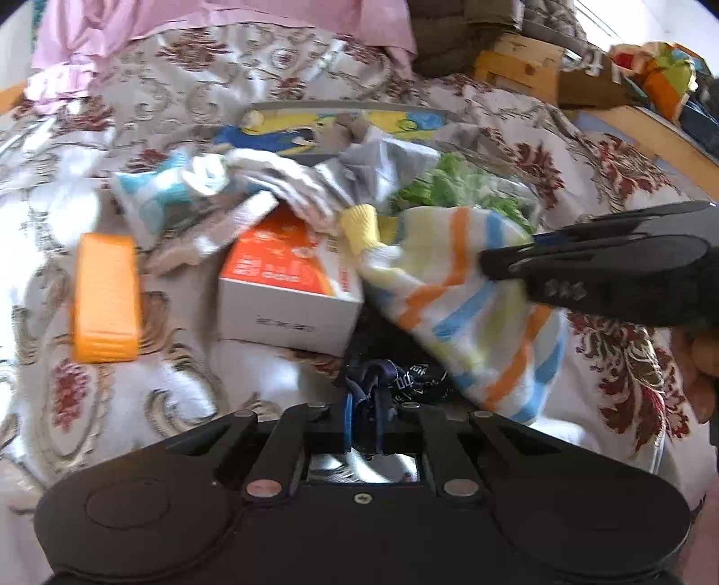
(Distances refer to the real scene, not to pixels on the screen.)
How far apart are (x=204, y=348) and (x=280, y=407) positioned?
2.59 inches

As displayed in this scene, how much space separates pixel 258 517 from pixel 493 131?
1.769ft

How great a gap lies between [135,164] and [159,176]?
0.169 metres

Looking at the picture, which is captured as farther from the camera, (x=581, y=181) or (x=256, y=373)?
(x=581, y=181)

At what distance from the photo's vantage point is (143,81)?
0.396m

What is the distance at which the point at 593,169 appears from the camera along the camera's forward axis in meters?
0.357

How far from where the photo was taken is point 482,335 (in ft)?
0.542

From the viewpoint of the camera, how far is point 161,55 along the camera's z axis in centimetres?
43.8

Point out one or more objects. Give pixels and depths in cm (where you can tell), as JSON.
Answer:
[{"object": "dark navy sock", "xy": [396, 378]}, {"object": "patterned bedspread", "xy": [148, 405], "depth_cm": 13.5}, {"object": "orange-and-white box", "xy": [287, 288], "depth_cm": 17.0}, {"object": "striped sock", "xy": [454, 306], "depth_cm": 16.9}, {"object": "orange tape roll", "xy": [105, 296], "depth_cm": 14.9}]

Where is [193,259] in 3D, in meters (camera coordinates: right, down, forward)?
(-0.102, -0.030, 0.182)

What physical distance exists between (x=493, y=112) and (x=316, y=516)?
2.083ft

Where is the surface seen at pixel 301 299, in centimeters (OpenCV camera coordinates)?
(-3.2, -0.5, 17.3)

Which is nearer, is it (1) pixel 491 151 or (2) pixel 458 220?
(2) pixel 458 220

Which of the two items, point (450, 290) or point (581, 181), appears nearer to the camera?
point (450, 290)

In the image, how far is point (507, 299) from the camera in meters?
0.163

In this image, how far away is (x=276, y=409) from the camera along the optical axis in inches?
6.07

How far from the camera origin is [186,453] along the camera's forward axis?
0.072 meters

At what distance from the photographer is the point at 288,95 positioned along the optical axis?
1.621ft
